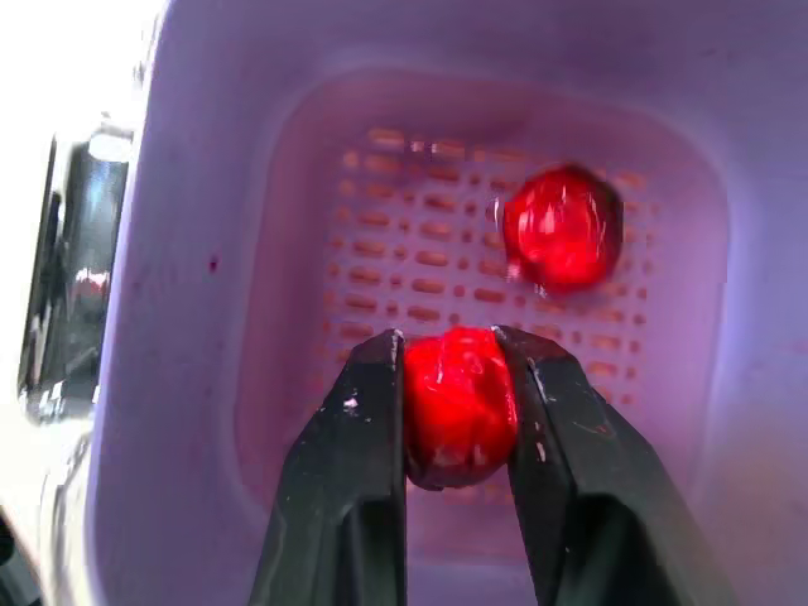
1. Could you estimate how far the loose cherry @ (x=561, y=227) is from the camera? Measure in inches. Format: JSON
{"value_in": 5.4}
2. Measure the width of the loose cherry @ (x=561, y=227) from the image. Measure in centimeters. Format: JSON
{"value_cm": 3.5}
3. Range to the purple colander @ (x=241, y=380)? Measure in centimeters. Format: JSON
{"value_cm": 13.6}
